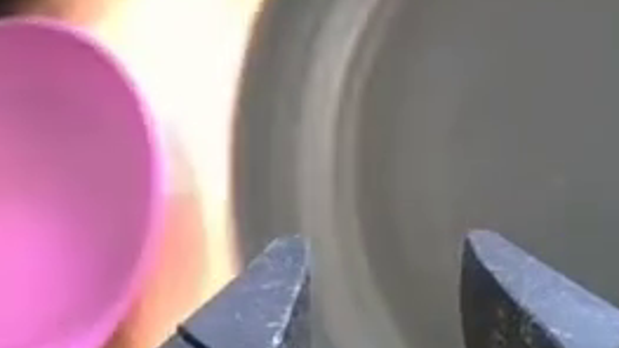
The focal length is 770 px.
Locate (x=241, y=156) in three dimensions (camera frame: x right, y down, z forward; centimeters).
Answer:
(-1.4, -0.4, 16.0)

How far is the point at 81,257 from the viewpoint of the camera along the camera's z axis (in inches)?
14.37

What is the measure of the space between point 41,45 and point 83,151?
0.06m

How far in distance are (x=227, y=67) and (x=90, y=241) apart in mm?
106

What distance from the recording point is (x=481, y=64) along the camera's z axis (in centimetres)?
16.4

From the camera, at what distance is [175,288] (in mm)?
347

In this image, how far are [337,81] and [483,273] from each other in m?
0.08

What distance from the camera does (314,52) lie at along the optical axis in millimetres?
165

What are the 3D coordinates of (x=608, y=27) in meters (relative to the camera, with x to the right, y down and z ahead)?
(0.064, -0.032, 0.162)

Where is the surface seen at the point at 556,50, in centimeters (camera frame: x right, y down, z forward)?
(5.3, -2.7, 16.3)

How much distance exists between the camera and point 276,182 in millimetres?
158

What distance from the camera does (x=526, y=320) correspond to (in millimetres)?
80

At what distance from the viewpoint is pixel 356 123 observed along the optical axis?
162mm

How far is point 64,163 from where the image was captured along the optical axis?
0.38 m

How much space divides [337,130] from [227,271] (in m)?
0.19

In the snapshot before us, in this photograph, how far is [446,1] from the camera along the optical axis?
0.17 meters
